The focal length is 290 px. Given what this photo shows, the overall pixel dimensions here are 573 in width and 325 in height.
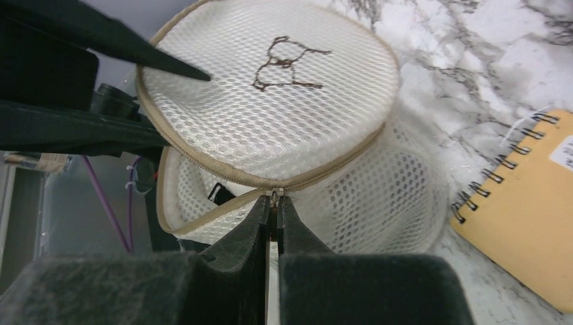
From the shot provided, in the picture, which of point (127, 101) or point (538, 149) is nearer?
point (538, 149)

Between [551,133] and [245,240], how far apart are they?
0.712ft

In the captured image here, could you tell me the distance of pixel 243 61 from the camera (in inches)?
6.90

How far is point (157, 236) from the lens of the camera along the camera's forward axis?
430 mm

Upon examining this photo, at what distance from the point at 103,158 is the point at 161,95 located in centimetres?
56.7

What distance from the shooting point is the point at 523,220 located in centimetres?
19.0

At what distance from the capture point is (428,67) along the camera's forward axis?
263 millimetres

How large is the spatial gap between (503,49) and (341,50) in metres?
0.149

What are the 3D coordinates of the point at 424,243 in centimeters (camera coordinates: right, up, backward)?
(10.1, -5.8, -21.5)

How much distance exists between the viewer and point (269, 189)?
144mm

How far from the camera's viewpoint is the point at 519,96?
21.7 centimetres

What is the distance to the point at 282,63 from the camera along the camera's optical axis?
0.176m

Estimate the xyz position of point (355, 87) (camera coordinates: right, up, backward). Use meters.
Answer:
(0.037, 0.042, -0.162)

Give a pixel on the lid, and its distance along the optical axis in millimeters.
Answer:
(269, 116), 153 millimeters

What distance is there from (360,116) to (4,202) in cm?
240.5

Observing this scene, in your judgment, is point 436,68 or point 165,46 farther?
point 436,68

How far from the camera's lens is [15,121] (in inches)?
4.71

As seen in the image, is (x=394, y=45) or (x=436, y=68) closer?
(x=436, y=68)

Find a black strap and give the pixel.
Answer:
[217,193]
